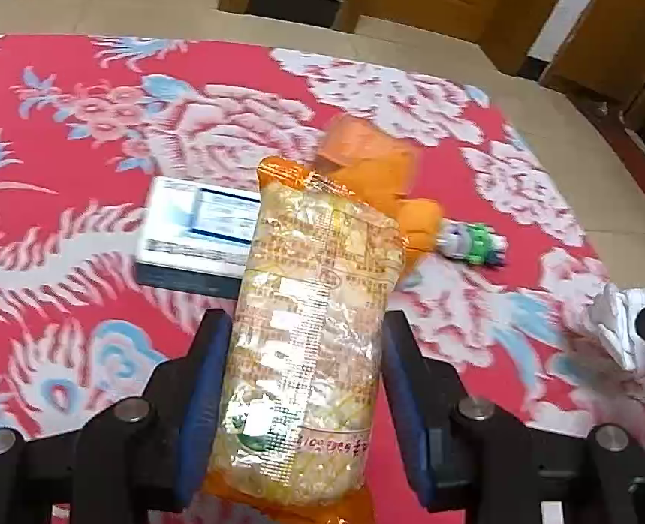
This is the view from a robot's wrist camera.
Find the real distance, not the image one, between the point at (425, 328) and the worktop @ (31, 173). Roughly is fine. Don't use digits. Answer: nine inches
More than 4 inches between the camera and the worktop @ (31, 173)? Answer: yep
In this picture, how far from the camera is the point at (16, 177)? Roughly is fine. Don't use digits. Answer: eight inches
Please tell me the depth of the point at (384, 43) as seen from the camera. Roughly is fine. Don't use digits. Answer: sixty-seven inches
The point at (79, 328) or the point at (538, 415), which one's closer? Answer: the point at (79, 328)
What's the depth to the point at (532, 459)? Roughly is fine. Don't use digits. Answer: three inches
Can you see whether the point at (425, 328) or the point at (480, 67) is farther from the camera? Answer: the point at (480, 67)
